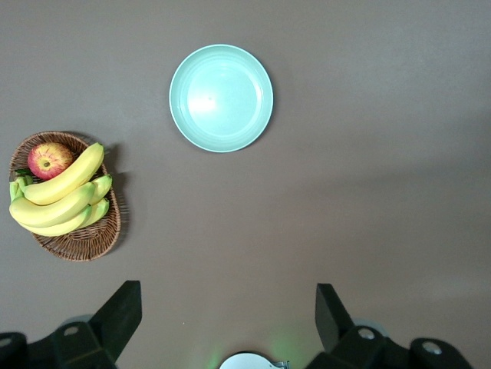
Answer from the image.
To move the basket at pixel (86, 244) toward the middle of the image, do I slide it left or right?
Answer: Right
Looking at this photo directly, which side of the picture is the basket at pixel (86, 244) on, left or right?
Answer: Left
